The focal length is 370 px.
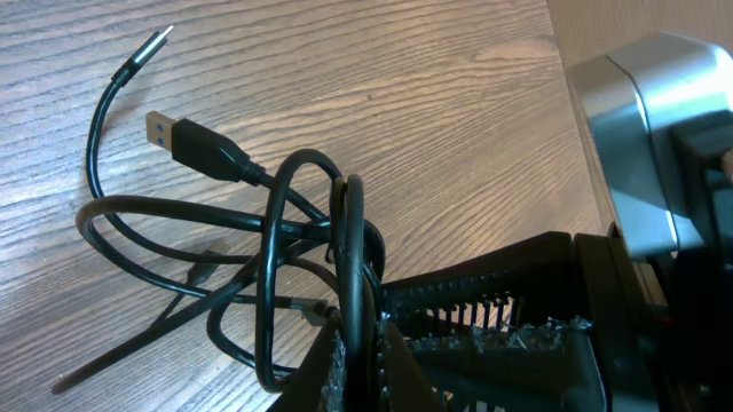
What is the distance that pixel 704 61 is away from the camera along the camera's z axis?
0.063 meters

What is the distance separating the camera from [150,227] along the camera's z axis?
0.861ft

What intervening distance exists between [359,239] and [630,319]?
73mm

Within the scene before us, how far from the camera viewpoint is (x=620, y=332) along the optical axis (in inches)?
3.64

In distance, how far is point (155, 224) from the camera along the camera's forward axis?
0.868 feet

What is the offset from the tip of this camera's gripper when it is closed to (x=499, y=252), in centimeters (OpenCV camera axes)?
(4.9, -1.7, 4.0)

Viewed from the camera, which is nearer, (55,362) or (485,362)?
(485,362)

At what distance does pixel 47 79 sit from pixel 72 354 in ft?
0.572

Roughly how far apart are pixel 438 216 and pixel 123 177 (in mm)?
316

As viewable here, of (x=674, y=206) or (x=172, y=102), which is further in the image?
(x=172, y=102)

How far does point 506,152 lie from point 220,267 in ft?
1.384

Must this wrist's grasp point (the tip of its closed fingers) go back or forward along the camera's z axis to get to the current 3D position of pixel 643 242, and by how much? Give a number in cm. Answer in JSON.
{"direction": "back", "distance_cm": 1.9}

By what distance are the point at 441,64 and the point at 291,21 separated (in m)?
0.204

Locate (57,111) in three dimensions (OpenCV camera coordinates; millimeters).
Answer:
(-198, -61, 235)

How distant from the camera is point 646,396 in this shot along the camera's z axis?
0.081 metres

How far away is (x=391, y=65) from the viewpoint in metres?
0.412

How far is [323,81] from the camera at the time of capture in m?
0.358

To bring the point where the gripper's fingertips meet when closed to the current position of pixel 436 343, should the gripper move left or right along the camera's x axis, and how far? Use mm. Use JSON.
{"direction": "right", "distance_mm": 21}

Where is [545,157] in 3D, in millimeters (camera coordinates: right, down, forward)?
(291, -80, 607)

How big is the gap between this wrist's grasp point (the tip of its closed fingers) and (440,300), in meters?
0.051

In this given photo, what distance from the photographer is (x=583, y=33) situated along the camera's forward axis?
622 mm

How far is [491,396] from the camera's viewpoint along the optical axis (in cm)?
9.3

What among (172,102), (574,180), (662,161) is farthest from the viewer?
(574,180)

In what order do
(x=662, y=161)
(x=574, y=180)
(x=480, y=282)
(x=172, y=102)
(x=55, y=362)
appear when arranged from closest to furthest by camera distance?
(x=662, y=161)
(x=480, y=282)
(x=55, y=362)
(x=172, y=102)
(x=574, y=180)

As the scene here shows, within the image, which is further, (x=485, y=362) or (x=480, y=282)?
(x=480, y=282)

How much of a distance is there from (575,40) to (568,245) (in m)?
0.660

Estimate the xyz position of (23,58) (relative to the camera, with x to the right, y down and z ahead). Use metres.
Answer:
(-0.211, -0.091, 0.227)
